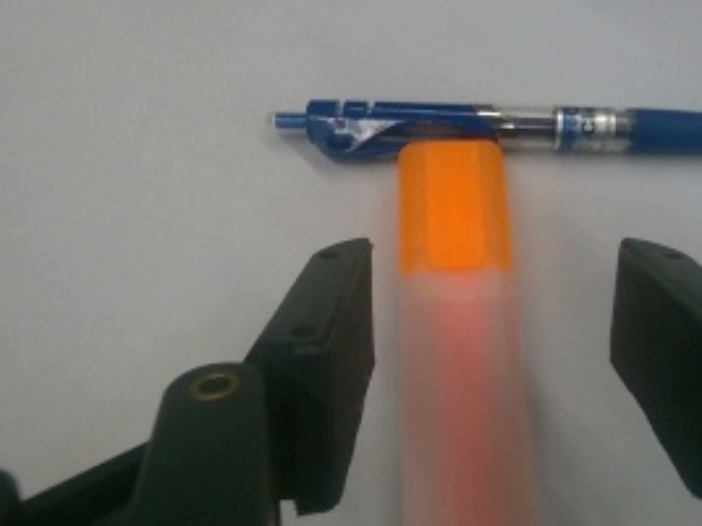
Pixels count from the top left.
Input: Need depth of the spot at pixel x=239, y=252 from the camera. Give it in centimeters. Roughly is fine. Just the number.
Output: 15
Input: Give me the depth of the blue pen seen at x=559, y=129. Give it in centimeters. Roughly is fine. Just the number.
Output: 14
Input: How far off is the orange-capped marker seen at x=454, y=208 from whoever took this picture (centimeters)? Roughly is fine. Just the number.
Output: 13
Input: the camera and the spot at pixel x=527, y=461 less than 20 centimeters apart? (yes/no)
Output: yes
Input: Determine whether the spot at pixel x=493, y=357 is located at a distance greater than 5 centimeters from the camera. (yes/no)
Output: yes
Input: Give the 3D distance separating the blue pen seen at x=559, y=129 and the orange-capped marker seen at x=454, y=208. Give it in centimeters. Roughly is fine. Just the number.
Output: 4
